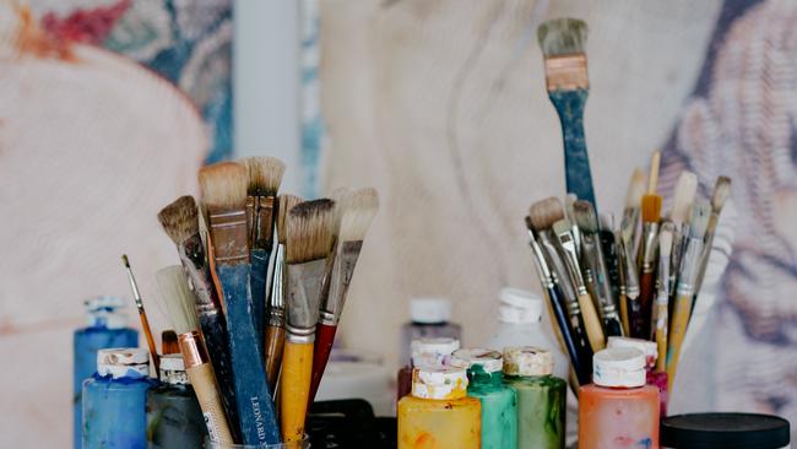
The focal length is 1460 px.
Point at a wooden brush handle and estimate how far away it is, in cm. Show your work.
Pixel: (294, 389)
Edges: (291, 442), (298, 344)
Size in the image = √((298 − 291)² + (442 − 344)²) = 98 px
Real size ≈ 7.0 cm
Depth = focal length × real size / size in the image = 1460 × 7.0 / 98 = 104.3 cm
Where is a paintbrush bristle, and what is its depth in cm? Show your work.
Pixel: (177, 298)
Edges: (167, 266), (188, 331)
Size in the image = √((188 − 167)² + (331 − 266)²) = 68 px
Real size ≈ 4.9 cm
Depth = focal length × real size / size in the image = 1460 × 4.9 / 68 = 105.2 cm
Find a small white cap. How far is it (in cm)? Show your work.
Pixel: (619, 367)
Edges: (592, 367), (644, 367)
Size in the image = 644 − 592 = 52 px
Real size ≈ 3.6 cm
Depth = focal length × real size / size in the image = 1460 × 3.6 / 52 = 101.1 cm
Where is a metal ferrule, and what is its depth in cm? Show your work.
Pixel: (304, 298)
Edges: (298, 341), (309, 261)
Size in the image = √((309 − 298)² + (341 − 261)²) = 81 px
Real size ≈ 5.6 cm
Depth = focal length × real size / size in the image = 1460 × 5.6 / 81 = 100.9 cm
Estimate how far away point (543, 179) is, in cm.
136.5
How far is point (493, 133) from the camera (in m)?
1.40
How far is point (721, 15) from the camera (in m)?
1.26
